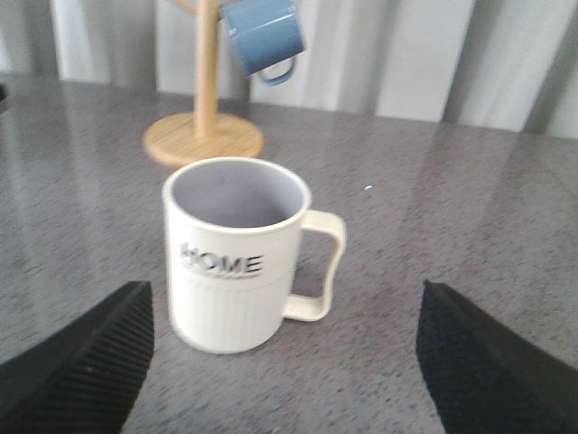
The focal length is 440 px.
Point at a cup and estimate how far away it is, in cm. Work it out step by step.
Pixel: (237, 212)
Endpoints: (251, 158), (261, 342)
Size in pixels = sqrt((261 - 251)**2 + (342 - 158)**2) = 184 px
Actual size ~ 11.8 cm
Distance = focal length * actual size / size in pixels = 440 * 11.8 / 184 = 28.2 cm
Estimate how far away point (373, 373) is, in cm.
27.7
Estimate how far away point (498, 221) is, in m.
0.44
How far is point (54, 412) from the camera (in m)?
0.07
